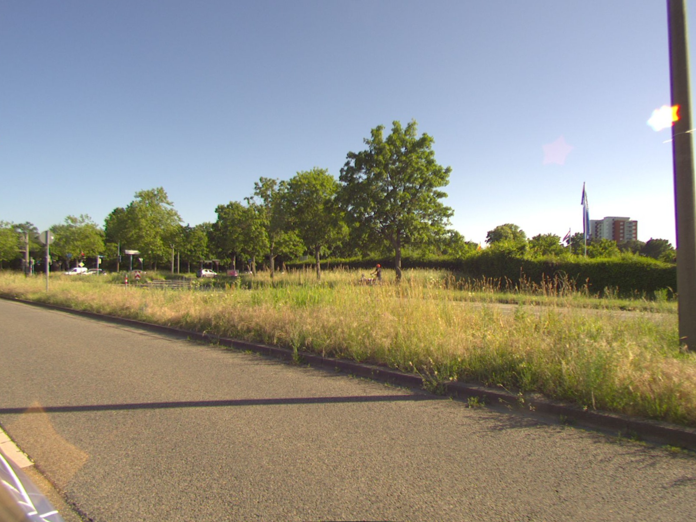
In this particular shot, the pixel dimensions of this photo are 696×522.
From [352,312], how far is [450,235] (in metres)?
27.2

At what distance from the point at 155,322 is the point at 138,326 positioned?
1.63ft

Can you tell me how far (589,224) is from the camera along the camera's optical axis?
3335 centimetres

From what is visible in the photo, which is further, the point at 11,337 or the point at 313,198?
the point at 313,198

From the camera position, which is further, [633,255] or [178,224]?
[178,224]

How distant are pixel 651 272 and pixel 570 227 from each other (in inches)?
1247

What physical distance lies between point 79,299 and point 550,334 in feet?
49.5

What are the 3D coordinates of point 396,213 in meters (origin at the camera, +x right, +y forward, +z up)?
(3.72, 33.46, 3.60)

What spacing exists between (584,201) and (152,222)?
56.9 metres

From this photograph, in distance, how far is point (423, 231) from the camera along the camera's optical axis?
34.0 metres

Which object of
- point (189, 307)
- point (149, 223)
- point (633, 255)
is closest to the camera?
point (189, 307)

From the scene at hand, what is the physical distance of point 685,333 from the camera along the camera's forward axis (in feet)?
19.7

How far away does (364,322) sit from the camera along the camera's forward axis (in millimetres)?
8353

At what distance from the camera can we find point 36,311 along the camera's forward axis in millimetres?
14717

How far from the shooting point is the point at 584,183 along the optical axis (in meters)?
33.0

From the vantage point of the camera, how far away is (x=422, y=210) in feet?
123

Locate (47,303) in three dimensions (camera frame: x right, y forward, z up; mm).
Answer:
(-11350, 16683, -1563)

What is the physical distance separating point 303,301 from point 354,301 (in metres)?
2.04

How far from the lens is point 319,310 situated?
828 centimetres

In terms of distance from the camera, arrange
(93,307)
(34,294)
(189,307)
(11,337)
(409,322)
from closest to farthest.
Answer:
1. (409,322)
2. (11,337)
3. (189,307)
4. (93,307)
5. (34,294)

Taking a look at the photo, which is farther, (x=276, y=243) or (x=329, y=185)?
(x=276, y=243)

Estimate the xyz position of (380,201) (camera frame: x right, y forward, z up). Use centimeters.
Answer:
(251, 3324, 445)

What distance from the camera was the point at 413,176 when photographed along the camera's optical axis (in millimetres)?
30667
